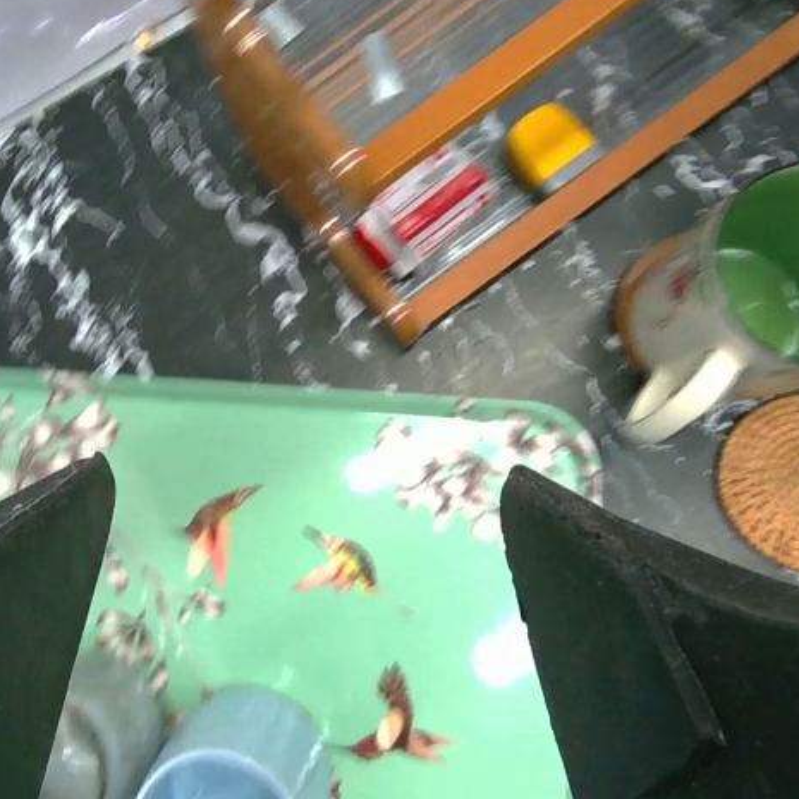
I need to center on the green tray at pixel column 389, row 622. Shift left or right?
Right
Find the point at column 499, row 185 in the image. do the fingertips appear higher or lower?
Lower
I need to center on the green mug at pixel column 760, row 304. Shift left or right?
Right
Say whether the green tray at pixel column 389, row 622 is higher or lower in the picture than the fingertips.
Lower
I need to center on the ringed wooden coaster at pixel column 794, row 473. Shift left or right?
Right
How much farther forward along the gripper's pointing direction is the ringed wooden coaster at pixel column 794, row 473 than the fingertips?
14.2cm
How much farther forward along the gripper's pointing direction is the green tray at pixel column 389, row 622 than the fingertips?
7.8cm
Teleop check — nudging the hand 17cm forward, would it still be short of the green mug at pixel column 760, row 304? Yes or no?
Yes
